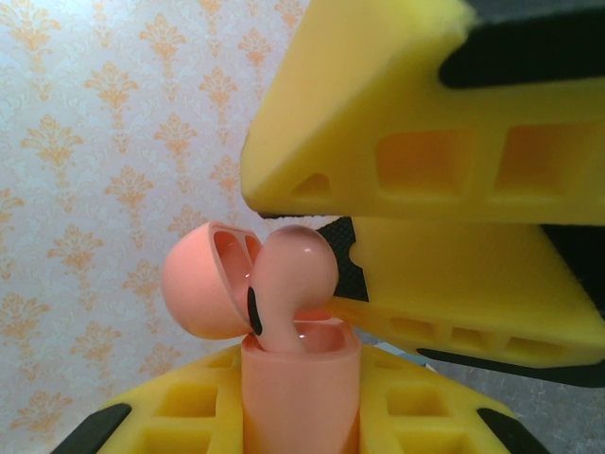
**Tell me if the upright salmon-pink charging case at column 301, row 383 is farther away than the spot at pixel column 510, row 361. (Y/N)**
N

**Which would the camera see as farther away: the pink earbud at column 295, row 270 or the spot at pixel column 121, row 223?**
spot at pixel column 121, row 223

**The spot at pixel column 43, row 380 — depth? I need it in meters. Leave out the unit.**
0.434

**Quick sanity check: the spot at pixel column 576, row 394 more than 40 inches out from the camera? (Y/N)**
N

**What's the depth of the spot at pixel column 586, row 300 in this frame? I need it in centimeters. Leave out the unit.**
6.8

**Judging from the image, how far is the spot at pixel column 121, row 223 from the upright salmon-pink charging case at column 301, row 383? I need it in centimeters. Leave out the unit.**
47.3

